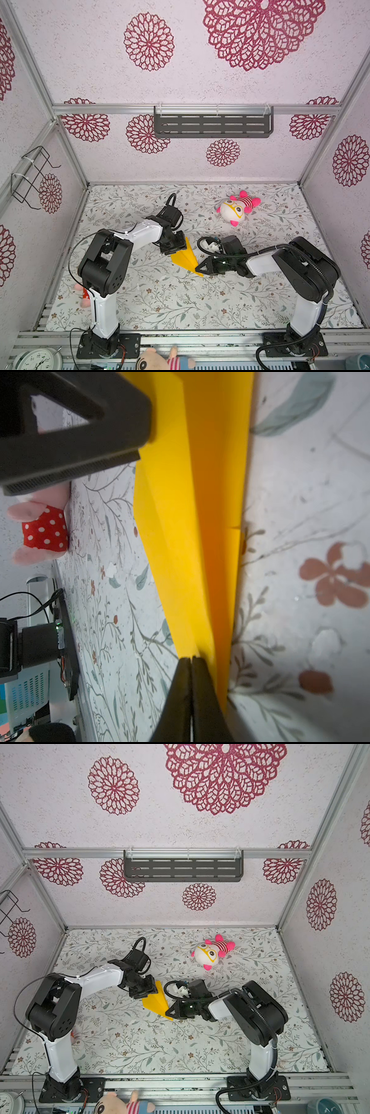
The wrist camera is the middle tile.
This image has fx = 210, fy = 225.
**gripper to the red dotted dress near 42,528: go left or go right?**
Left.

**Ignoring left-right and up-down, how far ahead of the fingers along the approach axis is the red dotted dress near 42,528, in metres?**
Around 0.254m.

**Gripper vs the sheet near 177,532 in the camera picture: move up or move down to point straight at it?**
Up.

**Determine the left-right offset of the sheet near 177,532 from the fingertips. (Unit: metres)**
Left 0.006m.

